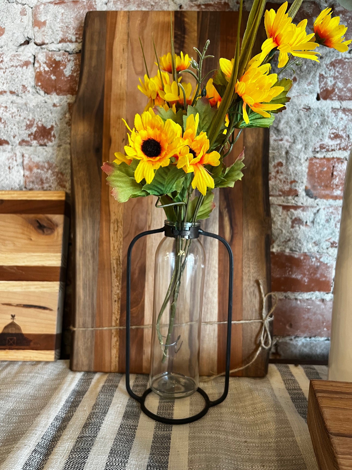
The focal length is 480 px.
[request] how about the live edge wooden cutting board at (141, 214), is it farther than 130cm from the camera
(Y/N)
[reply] N
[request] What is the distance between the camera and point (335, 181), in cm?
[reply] Approx. 72.0cm
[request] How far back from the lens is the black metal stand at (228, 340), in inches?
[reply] Approx. 24.3in
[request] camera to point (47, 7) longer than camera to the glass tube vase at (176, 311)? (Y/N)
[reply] Y
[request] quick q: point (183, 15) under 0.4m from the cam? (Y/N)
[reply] N
